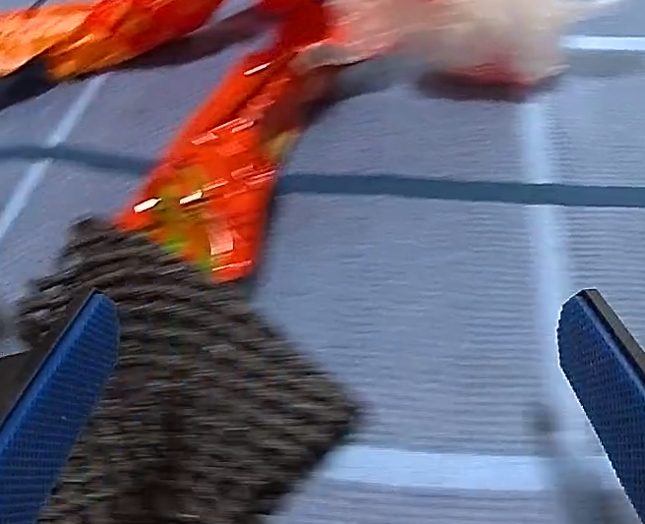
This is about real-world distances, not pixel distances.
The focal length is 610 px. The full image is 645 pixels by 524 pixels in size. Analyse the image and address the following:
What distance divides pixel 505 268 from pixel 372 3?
12.1 centimetres

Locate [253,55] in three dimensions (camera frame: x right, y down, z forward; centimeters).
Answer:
(-3.1, -9.1, 25.8)

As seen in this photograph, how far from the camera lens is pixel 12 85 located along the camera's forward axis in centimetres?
29.9

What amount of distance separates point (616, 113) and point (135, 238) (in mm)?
197

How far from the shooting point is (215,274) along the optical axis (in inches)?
7.31

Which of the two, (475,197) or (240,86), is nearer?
(475,197)

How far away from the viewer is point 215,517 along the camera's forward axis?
5.31 inches

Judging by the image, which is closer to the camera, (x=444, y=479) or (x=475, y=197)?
(x=444, y=479)

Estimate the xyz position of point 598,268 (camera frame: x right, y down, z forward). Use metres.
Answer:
(0.091, 0.005, 0.187)

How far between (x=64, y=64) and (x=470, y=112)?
204 mm

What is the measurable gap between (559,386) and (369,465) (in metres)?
0.058

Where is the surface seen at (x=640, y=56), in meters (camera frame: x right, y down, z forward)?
(0.155, -0.093, 0.252)

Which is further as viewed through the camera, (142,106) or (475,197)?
(142,106)

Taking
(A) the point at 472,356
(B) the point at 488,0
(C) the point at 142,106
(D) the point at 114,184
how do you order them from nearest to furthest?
(A) the point at 472,356 < (B) the point at 488,0 < (D) the point at 114,184 < (C) the point at 142,106

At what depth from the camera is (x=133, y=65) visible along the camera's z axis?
290mm

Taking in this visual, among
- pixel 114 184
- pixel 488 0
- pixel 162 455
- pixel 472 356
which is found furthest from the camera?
pixel 114 184

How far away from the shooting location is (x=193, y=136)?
22.7 centimetres

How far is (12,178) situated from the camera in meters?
0.246

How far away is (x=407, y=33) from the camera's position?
0.764 feet

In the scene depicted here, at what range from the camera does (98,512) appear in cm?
13.5

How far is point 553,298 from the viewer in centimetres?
18.3

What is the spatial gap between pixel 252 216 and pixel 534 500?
0.407ft

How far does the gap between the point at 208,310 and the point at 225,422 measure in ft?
0.113
